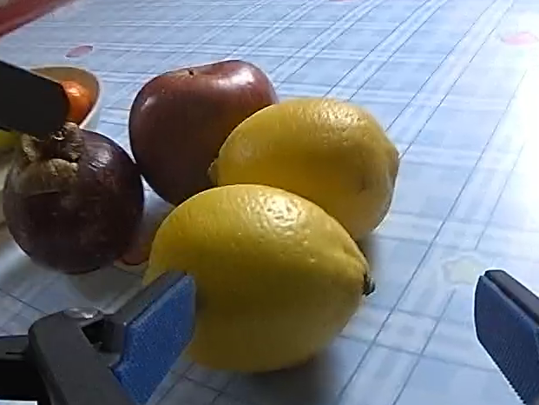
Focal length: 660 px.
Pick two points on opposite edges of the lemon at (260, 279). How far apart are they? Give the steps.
True size ≈ 4.6 cm
Edge pixels: (207, 190), (308, 358)
Apparent size = sqrt((308 - 207)^2 + (358 - 190)^2) = 196 px
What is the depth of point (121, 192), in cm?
22.8
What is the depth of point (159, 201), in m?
0.271
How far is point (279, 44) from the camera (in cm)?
44.7
